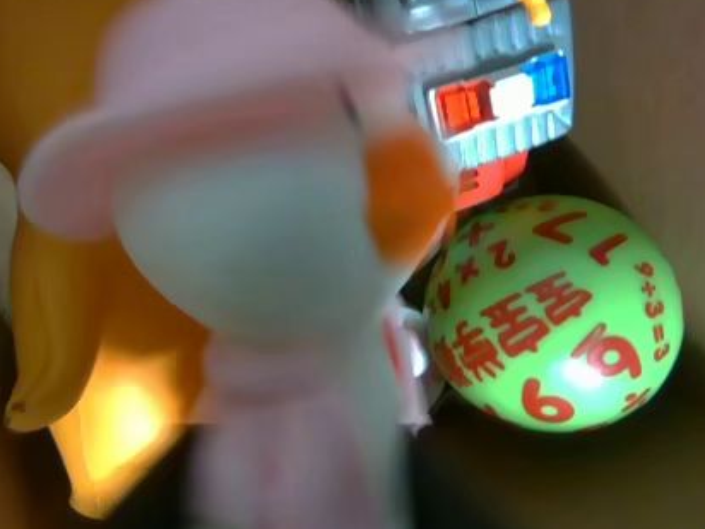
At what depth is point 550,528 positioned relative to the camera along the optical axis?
142 millimetres

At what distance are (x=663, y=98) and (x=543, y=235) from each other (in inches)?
1.64

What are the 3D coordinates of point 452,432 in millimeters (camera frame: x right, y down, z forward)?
(31, 53, 180)

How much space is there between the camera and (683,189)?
144 mm

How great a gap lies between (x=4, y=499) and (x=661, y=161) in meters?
0.179

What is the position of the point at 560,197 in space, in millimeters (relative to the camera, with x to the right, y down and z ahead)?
(55, -18, 154)

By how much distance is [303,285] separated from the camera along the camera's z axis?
83 millimetres

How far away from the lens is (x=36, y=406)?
0.094m

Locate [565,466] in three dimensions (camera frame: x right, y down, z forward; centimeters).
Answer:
(5.8, 5.6, 16.0)

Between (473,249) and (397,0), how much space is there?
0.068 metres

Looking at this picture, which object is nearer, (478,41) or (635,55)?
(478,41)

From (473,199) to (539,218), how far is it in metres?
0.019

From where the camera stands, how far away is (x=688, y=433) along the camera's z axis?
163 mm

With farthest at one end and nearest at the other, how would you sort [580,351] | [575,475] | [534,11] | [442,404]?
[442,404]
[575,475]
[580,351]
[534,11]

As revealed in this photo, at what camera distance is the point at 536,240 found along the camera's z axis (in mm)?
141

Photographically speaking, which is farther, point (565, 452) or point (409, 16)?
point (565, 452)

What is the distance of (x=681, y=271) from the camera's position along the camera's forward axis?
155 mm

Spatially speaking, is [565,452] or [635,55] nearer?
[635,55]

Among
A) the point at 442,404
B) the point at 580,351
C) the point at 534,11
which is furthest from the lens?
the point at 442,404

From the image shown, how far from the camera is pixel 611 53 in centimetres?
14.7

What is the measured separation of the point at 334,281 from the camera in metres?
0.084

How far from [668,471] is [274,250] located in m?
0.131

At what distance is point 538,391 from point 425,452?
0.211ft
